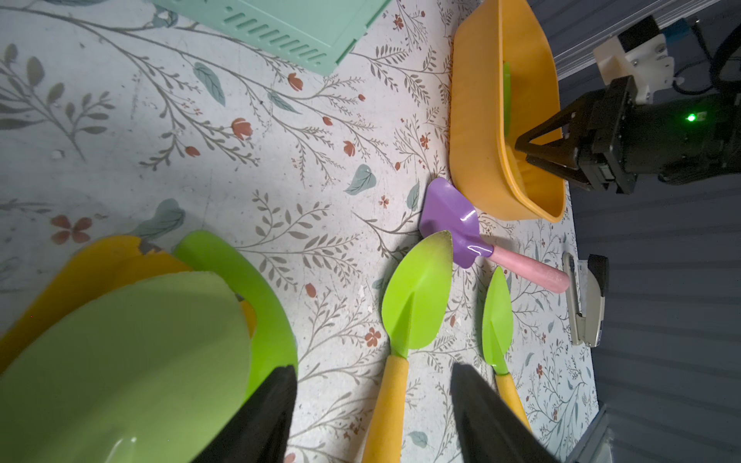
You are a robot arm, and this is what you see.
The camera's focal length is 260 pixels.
If a cord tied at the lens exactly reached the yellow handle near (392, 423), would it be too short for the purple shovel?
A: no
B: yes
B
Which of the yellow handle or the purple shovel sits with a smaller gap to the image's lower border?
A: the purple shovel
B: the yellow handle
B
